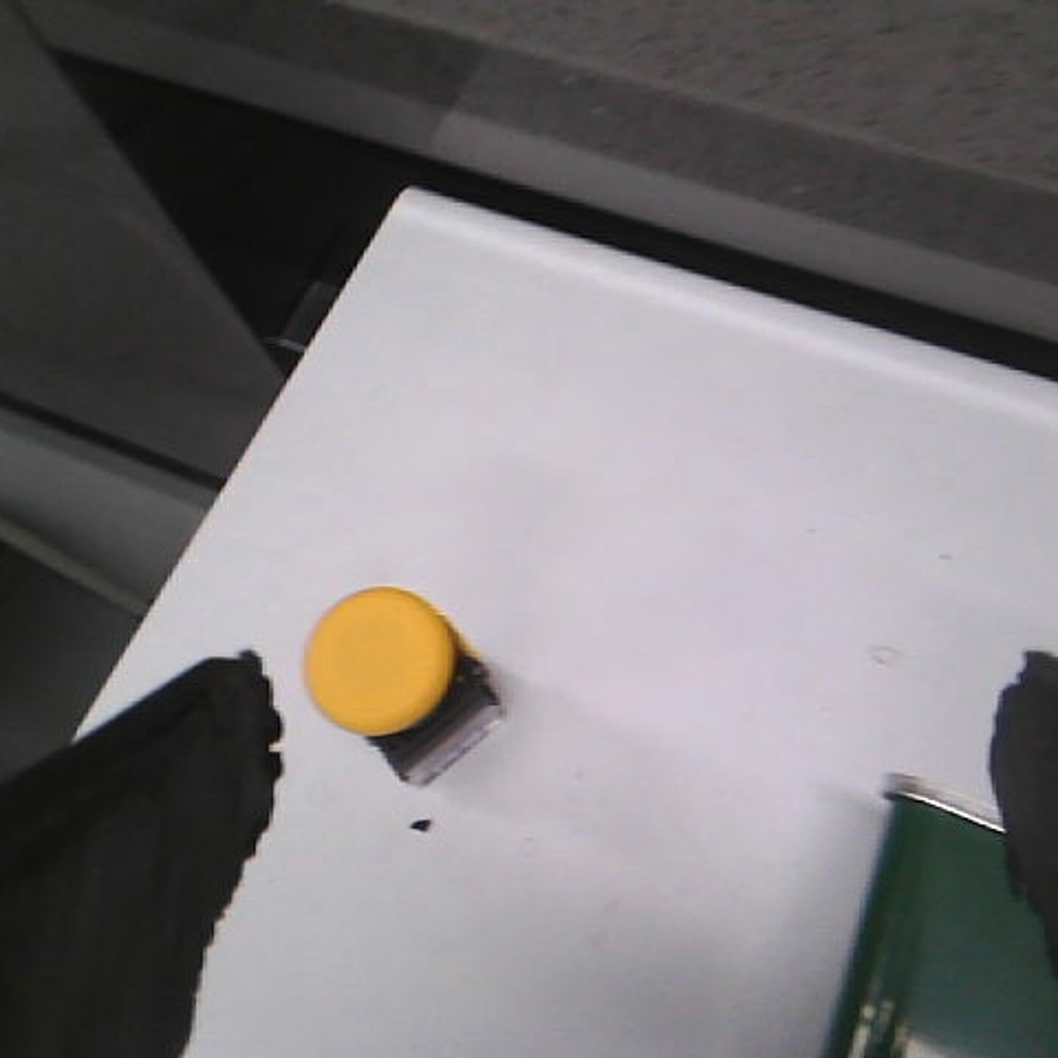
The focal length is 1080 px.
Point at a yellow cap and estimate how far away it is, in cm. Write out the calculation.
Location: (382, 651)
Opposite edges: (326, 714), (430, 609)
Apparent size = sqrt((430 - 326)^2 + (714 - 609)^2) = 148 px
True size ≈ 3.5 cm
Distance = focal length * true size / apparent size = 1080 * 3.5 / 148 = 25.5 cm
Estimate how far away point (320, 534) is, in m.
0.37
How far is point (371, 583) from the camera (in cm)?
36.1
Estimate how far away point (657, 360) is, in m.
0.40
